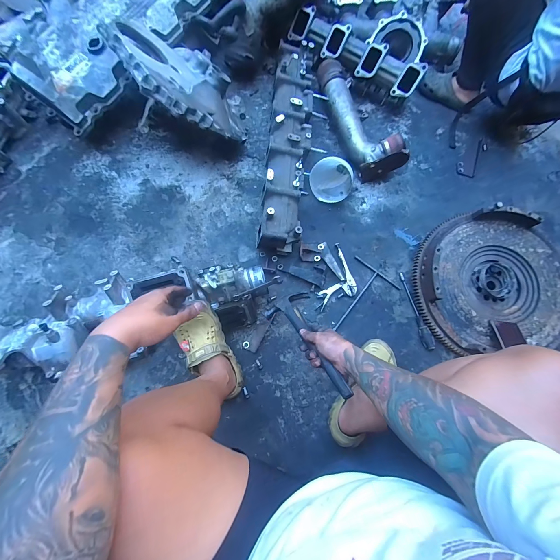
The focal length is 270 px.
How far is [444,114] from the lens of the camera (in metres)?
1.029

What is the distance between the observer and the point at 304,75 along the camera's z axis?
97.2 cm

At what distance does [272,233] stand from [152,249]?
0.426m

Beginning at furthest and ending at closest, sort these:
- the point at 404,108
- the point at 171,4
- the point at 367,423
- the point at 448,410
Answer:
the point at 404,108 → the point at 171,4 → the point at 367,423 → the point at 448,410

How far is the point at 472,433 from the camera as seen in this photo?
0.323 meters

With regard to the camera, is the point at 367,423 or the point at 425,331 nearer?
the point at 367,423

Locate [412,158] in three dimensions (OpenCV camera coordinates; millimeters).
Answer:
(494, -452, 1009)

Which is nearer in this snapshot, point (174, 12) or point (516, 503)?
point (516, 503)

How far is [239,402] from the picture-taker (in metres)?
0.773

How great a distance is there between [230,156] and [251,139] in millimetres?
103

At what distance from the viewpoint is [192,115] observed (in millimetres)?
737

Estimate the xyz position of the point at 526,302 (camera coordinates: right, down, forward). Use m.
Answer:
(0.745, 0.067, 0.817)

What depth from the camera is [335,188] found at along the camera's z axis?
0.967m

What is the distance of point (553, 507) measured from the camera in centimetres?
22.0

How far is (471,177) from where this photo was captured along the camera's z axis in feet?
3.221

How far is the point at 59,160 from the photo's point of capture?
38.47 inches

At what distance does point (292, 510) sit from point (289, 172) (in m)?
0.828

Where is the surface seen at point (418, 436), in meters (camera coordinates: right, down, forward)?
(0.189, 0.213, 0.368)

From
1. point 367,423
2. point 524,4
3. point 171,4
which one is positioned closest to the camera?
point 367,423

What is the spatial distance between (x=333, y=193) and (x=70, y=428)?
3.053 ft

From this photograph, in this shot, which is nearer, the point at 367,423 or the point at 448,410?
the point at 448,410

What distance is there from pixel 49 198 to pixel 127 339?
3.086 ft

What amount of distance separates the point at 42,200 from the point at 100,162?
0.758 ft
